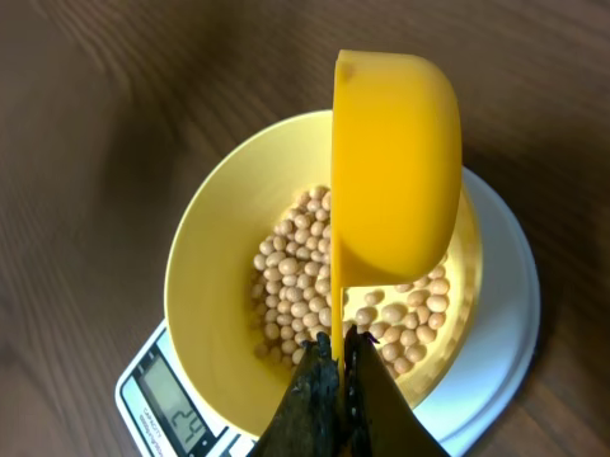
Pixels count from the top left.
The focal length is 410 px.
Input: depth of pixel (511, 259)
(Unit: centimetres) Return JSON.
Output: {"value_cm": 15.8}
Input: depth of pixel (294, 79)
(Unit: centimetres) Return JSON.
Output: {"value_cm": 29.1}
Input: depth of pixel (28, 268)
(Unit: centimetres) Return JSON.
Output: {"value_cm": 33.9}
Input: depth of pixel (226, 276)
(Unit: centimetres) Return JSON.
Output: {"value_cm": 18.3}
